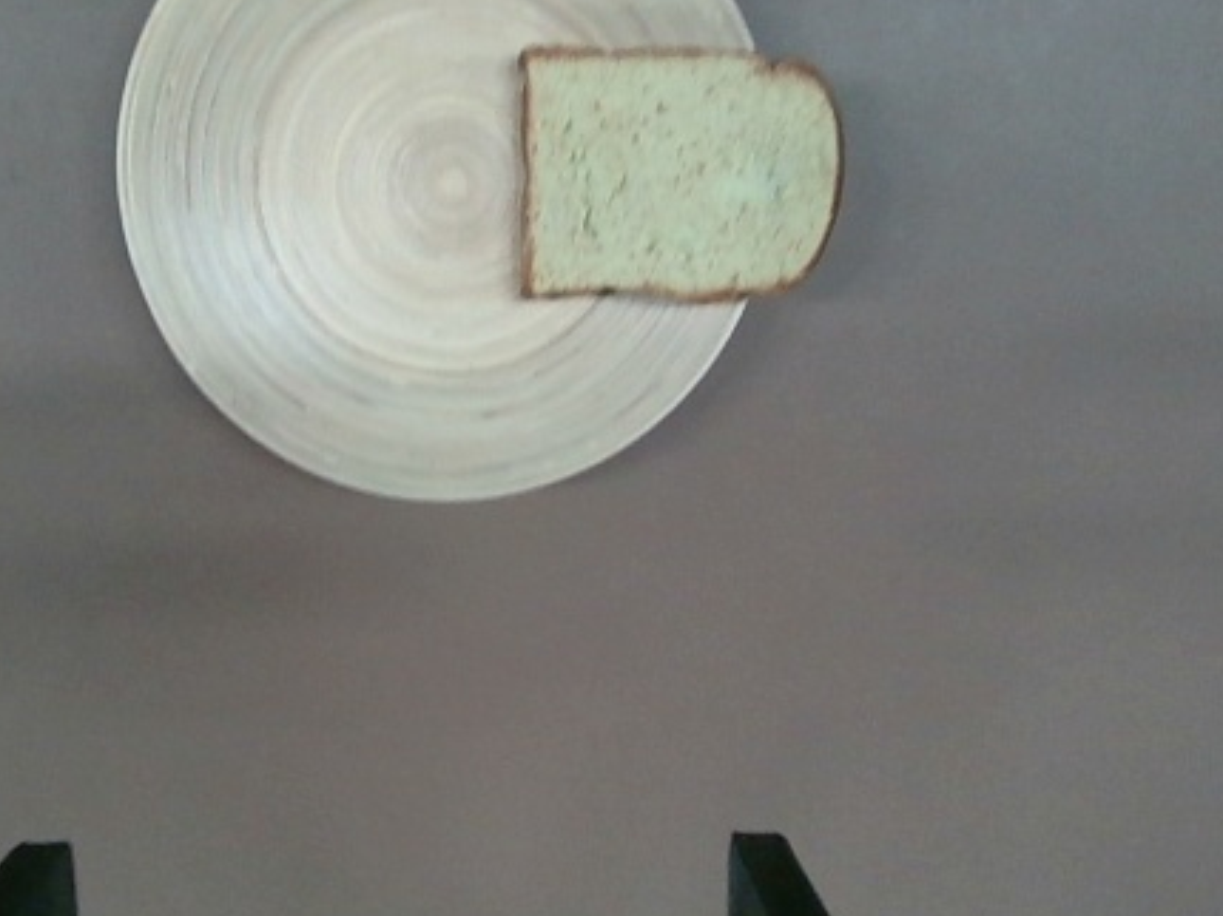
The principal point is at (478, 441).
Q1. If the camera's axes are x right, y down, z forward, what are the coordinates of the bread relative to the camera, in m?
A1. 0.088, -0.119, 0.492

